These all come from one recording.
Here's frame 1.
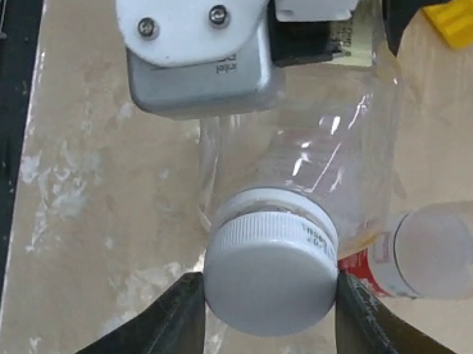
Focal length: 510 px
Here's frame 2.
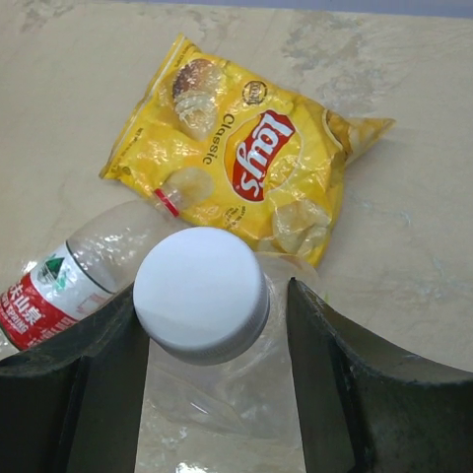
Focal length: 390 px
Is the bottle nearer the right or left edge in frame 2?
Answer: left
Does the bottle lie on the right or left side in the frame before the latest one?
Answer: right
